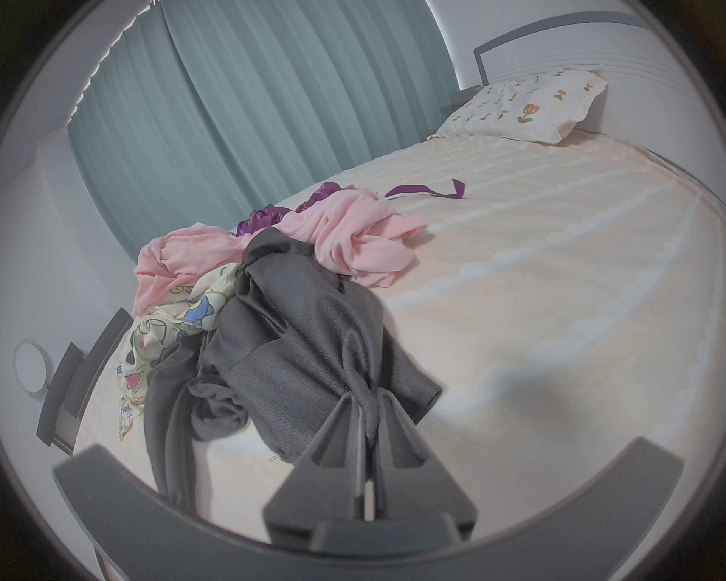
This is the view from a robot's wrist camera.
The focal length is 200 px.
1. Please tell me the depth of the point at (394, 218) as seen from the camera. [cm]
16.5
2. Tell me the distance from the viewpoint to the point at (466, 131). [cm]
54.2
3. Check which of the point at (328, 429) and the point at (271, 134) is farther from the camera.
point at (271, 134)
